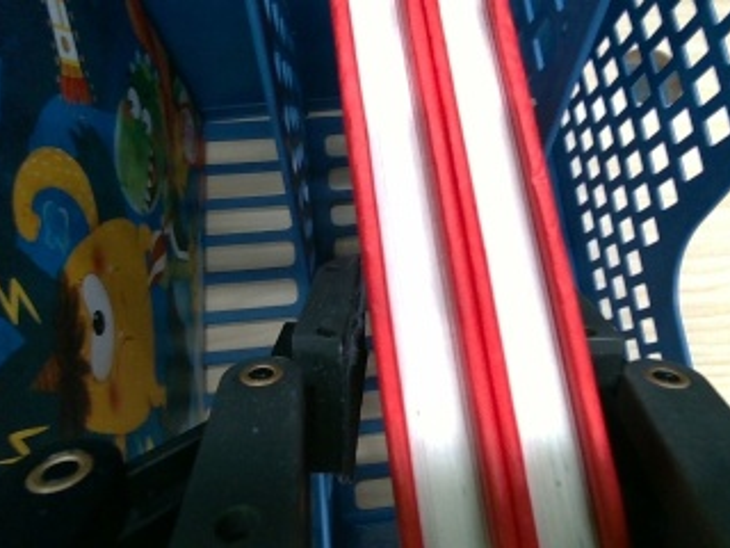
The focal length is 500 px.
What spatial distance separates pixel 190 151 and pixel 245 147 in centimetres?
4.4

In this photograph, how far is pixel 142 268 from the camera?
20.9 cm

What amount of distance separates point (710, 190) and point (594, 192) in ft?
0.302

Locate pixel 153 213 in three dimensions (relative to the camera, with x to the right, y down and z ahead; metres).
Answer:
(-0.094, -0.027, 0.226)

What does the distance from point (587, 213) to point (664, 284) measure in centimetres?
8.2

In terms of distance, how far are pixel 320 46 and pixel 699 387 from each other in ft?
0.878

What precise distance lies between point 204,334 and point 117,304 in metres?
0.113

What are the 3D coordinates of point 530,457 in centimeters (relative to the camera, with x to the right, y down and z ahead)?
(2.3, 2.5, 6.7)

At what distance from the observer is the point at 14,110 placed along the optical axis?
0.133m

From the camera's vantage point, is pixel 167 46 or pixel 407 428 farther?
pixel 167 46

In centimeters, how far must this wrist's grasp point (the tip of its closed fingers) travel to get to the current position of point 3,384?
10.6

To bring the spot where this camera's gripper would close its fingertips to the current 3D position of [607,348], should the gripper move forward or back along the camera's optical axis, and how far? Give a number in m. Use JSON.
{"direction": "back", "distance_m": 0.034}

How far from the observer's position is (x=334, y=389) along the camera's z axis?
82 mm

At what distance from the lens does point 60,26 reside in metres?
0.157

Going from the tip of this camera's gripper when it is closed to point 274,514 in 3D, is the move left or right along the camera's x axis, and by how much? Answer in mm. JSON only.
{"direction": "left", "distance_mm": 26}

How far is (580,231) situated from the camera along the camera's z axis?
29.8 centimetres

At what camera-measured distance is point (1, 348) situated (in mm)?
123

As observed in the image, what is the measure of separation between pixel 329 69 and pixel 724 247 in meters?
0.285

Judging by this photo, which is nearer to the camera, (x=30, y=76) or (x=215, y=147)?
(x=30, y=76)

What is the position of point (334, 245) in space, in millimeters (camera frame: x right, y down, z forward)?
(-19, -18, 309)

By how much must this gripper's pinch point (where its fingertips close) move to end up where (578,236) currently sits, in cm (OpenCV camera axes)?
(11.6, -3.0, 18.9)

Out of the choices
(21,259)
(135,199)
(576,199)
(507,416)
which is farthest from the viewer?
(576,199)

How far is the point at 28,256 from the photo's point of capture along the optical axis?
0.443 feet

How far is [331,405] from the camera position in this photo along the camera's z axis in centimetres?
8.2

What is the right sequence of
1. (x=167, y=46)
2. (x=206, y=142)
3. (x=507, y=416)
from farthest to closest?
(x=206, y=142) > (x=167, y=46) > (x=507, y=416)

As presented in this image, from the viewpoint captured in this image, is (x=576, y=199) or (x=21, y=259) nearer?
(x=21, y=259)

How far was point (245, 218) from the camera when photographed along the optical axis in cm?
31.3
